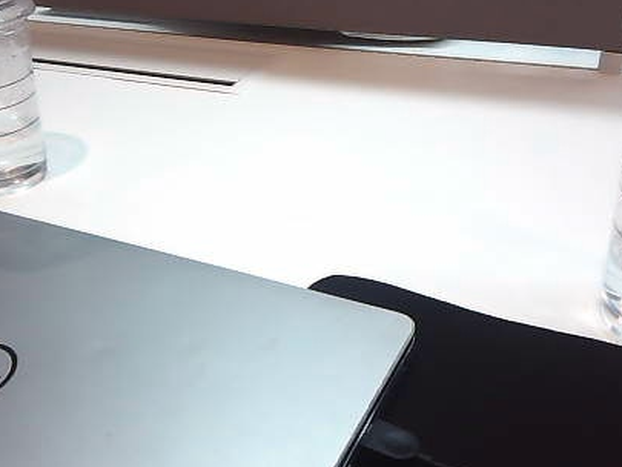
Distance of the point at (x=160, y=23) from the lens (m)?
about 0.832 metres
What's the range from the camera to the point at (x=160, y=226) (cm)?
about 43.5 centimetres
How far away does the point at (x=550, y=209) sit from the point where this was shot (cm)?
about 44.9 centimetres
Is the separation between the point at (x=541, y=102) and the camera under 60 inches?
yes
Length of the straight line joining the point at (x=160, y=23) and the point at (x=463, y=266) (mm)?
about 576 millimetres
